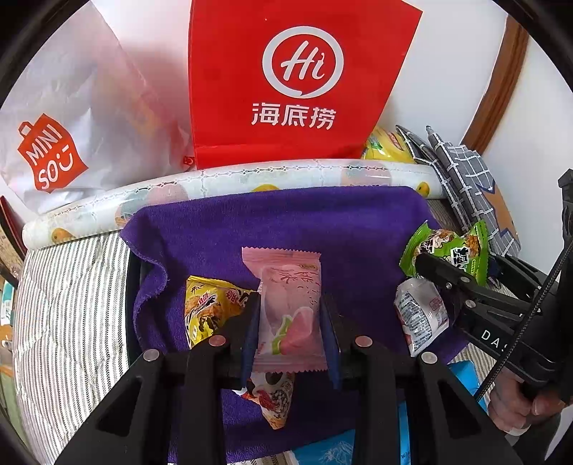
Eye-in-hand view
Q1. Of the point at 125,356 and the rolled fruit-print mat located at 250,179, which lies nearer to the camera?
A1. The point at 125,356

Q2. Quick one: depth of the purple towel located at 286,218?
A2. 22.5 cm

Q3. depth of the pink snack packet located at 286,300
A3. 10.9 cm

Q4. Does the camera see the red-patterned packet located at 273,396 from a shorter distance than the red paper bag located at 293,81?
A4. Yes

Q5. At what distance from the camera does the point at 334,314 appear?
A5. 9.4 cm

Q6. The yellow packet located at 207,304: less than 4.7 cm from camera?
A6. No

